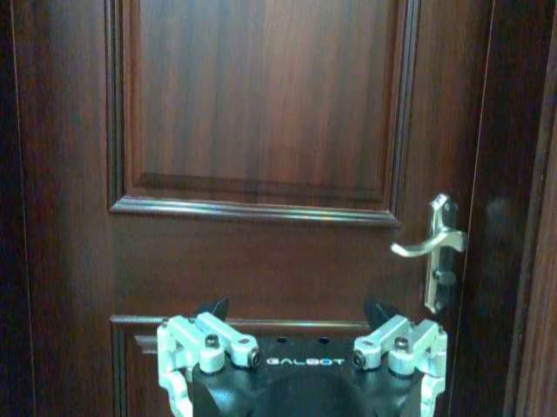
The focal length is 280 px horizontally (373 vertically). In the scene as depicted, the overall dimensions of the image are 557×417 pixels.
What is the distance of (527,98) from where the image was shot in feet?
1.14

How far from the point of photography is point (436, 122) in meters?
0.41

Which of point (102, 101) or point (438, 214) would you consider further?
point (438, 214)

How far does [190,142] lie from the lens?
1.248 feet

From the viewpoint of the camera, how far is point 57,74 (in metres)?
0.35

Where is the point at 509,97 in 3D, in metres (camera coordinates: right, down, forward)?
(0.301, -0.113, 0.369)

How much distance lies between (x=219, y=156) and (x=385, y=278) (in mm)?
283

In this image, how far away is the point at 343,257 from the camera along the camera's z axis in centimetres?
42.6

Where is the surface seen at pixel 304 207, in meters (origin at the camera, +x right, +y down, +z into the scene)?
(0.033, -0.005, 0.409)

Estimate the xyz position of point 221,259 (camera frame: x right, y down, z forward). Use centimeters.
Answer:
(-8.6, 5.1, 40.6)

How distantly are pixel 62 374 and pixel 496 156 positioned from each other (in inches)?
25.51

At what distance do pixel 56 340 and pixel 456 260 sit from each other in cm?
58.8

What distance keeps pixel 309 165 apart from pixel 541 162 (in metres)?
0.28

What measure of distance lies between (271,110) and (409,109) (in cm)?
20.0

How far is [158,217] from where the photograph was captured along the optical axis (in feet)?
1.27

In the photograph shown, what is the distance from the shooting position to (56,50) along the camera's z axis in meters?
0.35

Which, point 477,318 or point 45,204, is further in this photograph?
point 477,318

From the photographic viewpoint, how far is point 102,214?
37.9cm

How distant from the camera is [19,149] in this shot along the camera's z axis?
35.6 centimetres

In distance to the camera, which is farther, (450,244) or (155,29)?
(450,244)

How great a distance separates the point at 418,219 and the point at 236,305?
29.2cm
